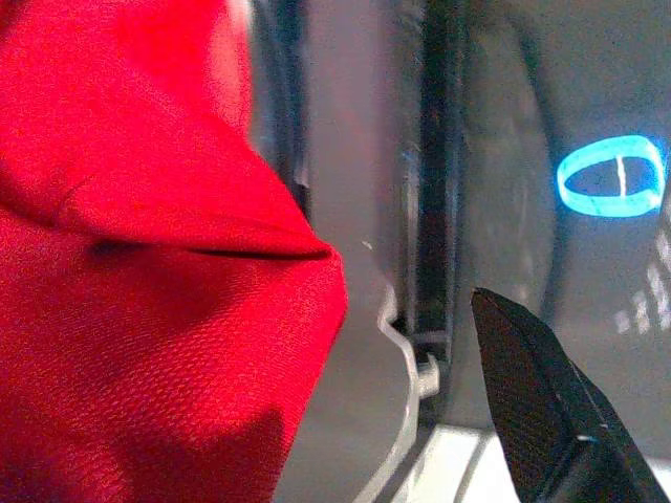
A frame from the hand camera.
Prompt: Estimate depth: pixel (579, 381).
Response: about 2.9 in

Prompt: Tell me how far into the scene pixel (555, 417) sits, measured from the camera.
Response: about 2.7 in

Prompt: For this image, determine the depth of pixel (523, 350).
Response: about 3.1 in

